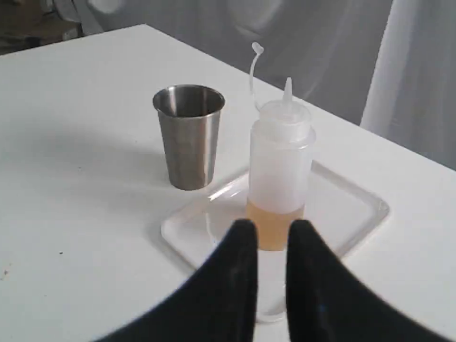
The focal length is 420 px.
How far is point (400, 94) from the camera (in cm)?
137.2
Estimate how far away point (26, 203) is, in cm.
52.4
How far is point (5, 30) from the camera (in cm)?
278.4
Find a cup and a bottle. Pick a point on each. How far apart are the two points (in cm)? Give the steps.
Cup: at (188, 103), depth ≈ 56.9 cm
Bottle: at (283, 136), depth ≈ 42.7 cm
Gap in the image plane ≈ 13.2 cm
Depth gap = 56.9 - 42.7 = 14.2 cm
Distance = √(gap in the image plane² + depth gap²) = √(13.2² + 14.2²) = 19.4 cm
